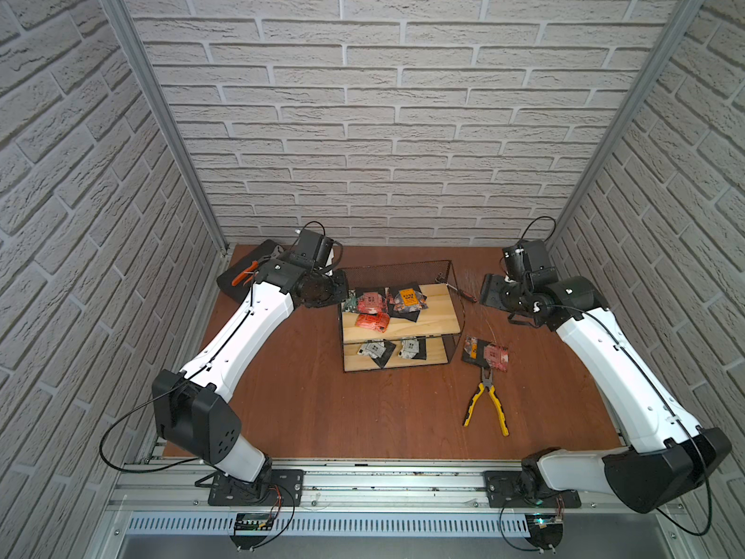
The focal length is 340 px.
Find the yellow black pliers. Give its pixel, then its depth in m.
(486, 373), 0.923 m
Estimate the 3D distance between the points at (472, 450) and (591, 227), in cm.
74.1
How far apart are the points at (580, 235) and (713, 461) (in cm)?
83.1
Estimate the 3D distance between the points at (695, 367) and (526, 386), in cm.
34.5
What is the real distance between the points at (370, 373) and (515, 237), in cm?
73.5
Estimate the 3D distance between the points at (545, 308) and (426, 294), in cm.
40.0
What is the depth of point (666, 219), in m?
0.767
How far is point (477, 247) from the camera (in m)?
1.237
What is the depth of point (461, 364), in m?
0.951
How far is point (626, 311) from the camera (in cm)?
88.9
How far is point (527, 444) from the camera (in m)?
0.828
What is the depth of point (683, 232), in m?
0.729
